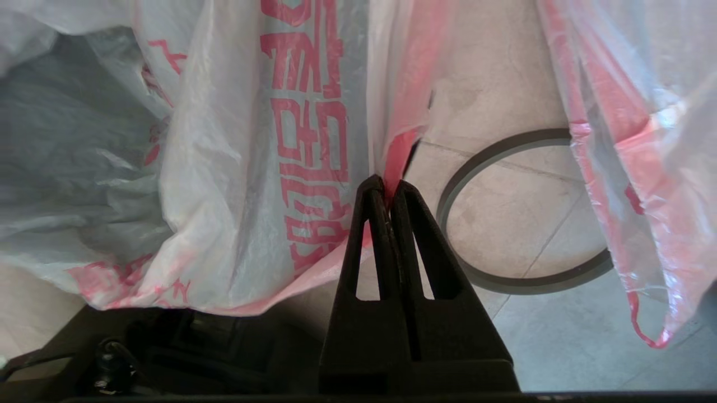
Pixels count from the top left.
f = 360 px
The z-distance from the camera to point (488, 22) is 13.6in.
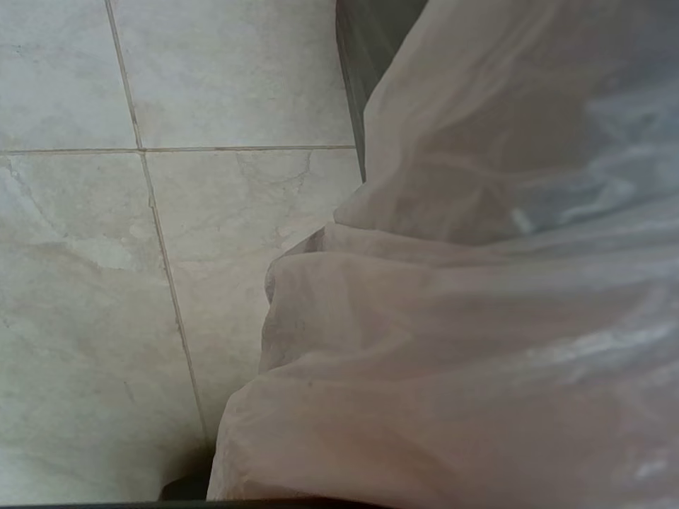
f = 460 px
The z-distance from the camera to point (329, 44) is 11.2in.
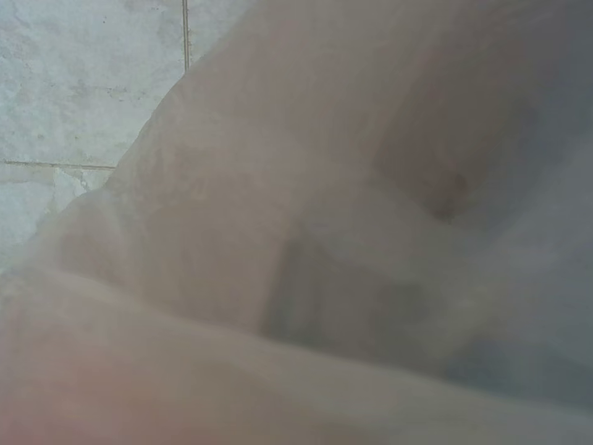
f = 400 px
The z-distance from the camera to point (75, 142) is 12.4in.
